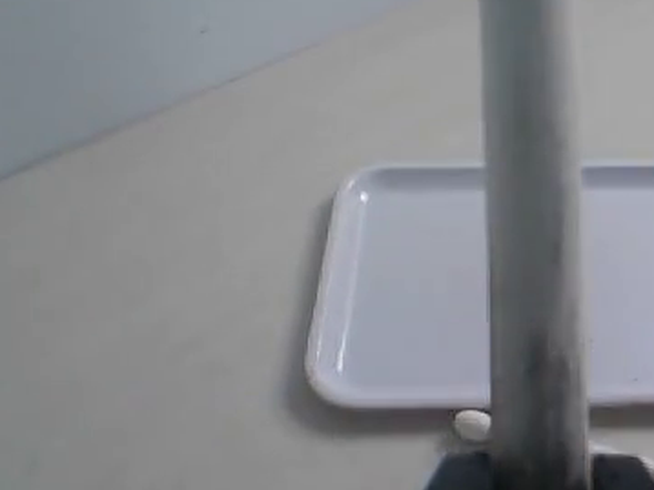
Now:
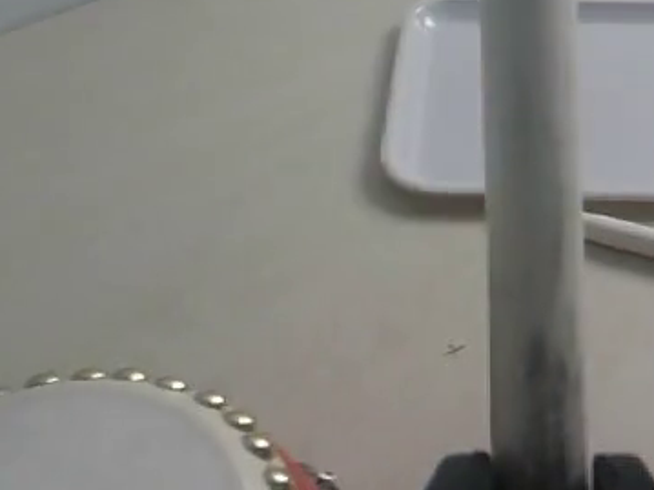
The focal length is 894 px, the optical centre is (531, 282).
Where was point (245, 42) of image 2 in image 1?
[170, 227]
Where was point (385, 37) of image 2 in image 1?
[317, 213]
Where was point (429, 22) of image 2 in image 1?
[363, 196]
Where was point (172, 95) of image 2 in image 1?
[90, 295]
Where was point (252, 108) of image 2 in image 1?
[174, 307]
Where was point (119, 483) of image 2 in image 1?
out of view
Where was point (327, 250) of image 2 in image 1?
[247, 481]
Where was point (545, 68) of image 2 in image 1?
moved
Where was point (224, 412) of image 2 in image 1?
out of view
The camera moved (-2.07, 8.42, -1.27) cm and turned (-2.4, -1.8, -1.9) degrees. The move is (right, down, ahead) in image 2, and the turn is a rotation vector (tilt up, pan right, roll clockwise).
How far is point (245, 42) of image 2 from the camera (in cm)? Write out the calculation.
Match in image 1: (170, 227)
Lens distortion: small
With the camera's turn undone = (170, 227) rotated by (2.4, 1.8, 1.9) degrees = (204, 179)
Disparity in y = 179 - 42 = 137 px
Pixels from centre = 179 - 282 = -103 px
Depth = (focal length * move down - pixels from centre * move ahead) / disparity = (894 * 8.42 - (-103) * (-1.27)) / 137 = (7527.48 - 130.81) / 137 = 7396.67 / 137 = 54.0 cm
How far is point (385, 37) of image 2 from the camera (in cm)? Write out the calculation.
Match in image 1: (317, 213)
Lens distortion: small
With the camera's turn undone = (317, 213) rotated by (2.4, 1.8, 1.9) degrees = (349, 169)
Disparity in y = 169 - 37 = 132 px
Pixels from centre = 169 - 282 = -113 px
Depth = (focal length * move down - pixels from centre * move ahead) / disparity = (894 * 8.42 - (-113) * (-1.27)) / 132 = (7527.48 - 143.51) / 132 = 7383.97 / 132 = 55.9 cm
